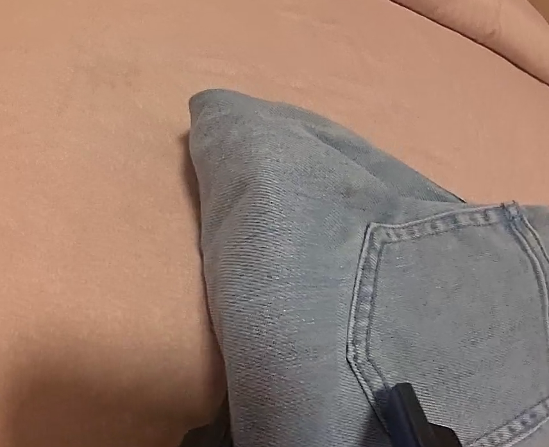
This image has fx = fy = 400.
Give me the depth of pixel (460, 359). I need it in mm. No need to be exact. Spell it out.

One hundred twenty-three millimetres.

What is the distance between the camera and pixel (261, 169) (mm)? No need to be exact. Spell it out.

One hundred thirty-two millimetres.

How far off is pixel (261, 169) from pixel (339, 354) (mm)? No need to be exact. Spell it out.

Sixty-five millimetres.

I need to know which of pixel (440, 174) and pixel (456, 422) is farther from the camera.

Pixel (440, 174).

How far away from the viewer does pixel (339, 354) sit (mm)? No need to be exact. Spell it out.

One hundred six millimetres.

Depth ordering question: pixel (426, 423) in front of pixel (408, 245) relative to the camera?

Yes.

